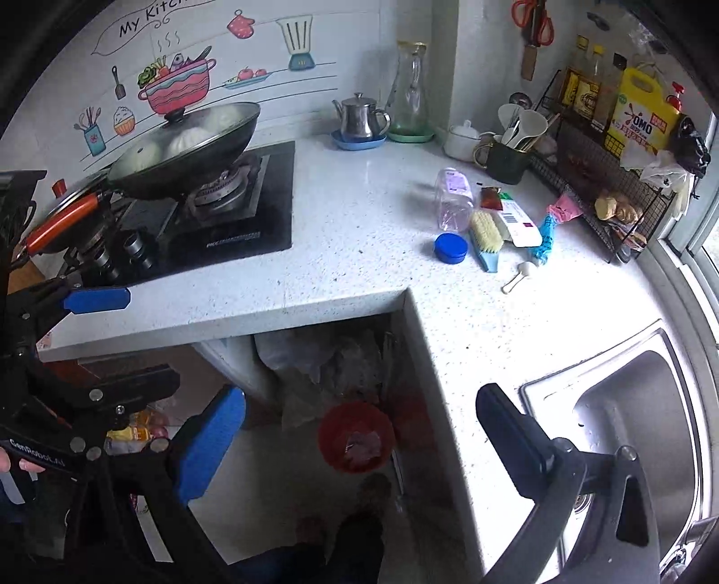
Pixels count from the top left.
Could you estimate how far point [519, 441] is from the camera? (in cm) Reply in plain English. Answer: Seen from the camera, point [519, 441] lies at a depth of 6.8 centimetres.
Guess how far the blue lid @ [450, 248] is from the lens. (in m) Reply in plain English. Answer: Along the camera's viewing axis, the blue lid @ [450, 248] is 0.337 metres out.
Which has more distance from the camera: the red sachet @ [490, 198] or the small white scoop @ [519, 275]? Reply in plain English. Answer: Seen from the camera, of the small white scoop @ [519, 275] and the red sachet @ [490, 198] the further one is the red sachet.
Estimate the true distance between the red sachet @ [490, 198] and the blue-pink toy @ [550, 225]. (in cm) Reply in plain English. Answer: As the crow flies, the red sachet @ [490, 198] to the blue-pink toy @ [550, 225] is 11.0 centimetres.
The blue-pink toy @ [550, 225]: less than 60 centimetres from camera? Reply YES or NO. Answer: YES
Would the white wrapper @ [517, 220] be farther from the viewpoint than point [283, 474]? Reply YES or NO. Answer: NO
